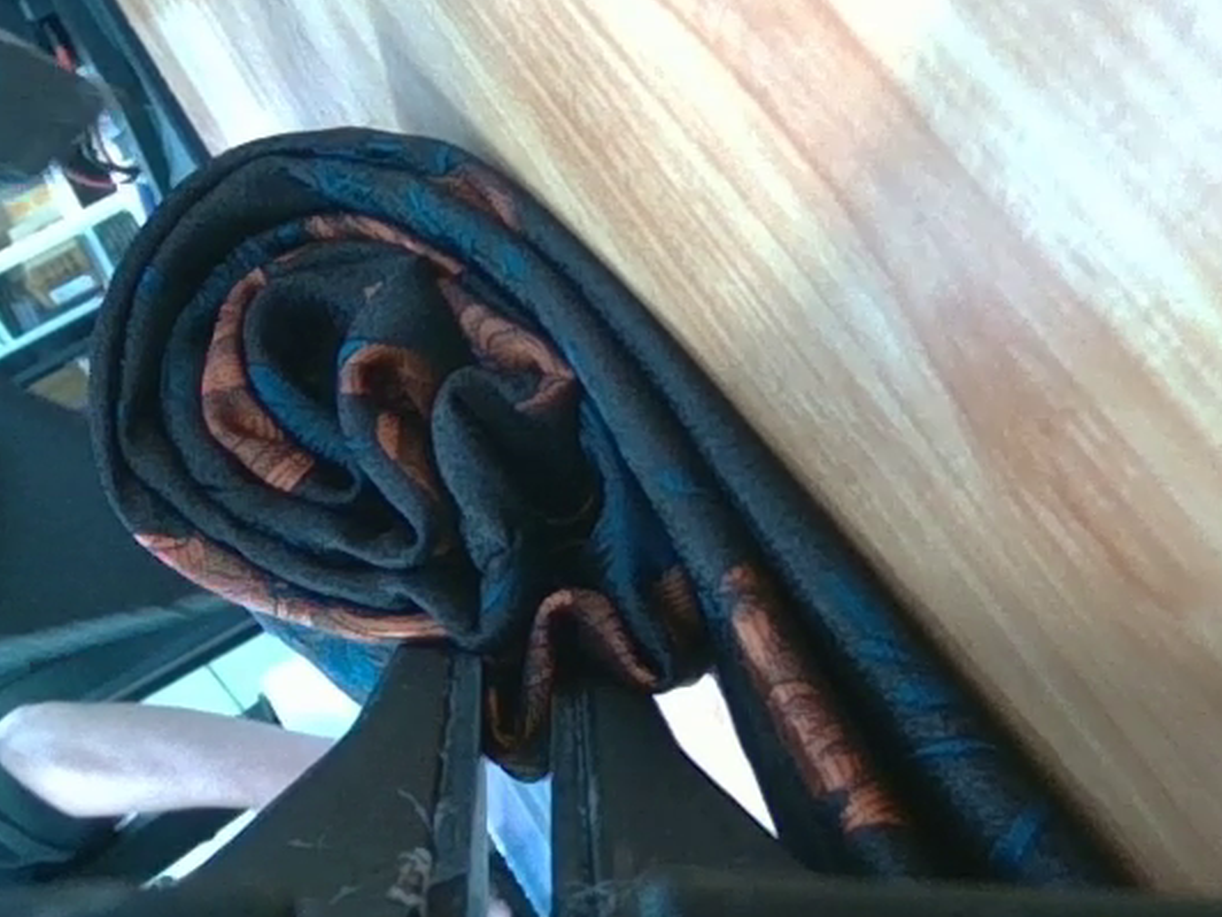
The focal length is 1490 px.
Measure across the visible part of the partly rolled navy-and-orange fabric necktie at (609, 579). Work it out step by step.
True size ~ 3.5 cm
Endpoints: (487, 754), (730, 407)
Apparent size = sqrt((730 - 487)**2 + (754 - 407)**2) = 424 px
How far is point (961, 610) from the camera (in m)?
0.091
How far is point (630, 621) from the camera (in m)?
0.122
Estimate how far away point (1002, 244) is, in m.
0.066
